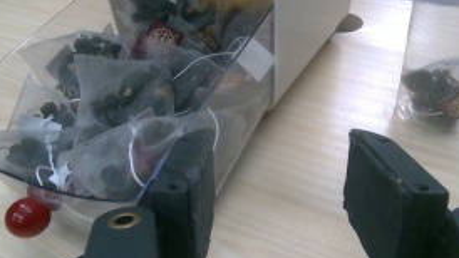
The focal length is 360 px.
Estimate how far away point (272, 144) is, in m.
0.230
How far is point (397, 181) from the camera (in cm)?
7.4
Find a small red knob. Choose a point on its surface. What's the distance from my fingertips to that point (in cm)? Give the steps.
Where the fingertips would meet: pixel (275, 160), depth ≈ 11.2 cm
Small red knob: pixel (27, 216), depth ≈ 15.2 cm
Forward = object depth − fingertip depth = 15.2 − 11.2 = 4.0 cm
Right of the fingertips ≈ -10.1 cm
Down from the fingertips ≈ 2.7 cm
Distance = √(forward² + right² + down²) = √(4.0² + (-10.1)² + 2.7²) = 11.2 cm
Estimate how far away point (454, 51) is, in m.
0.195
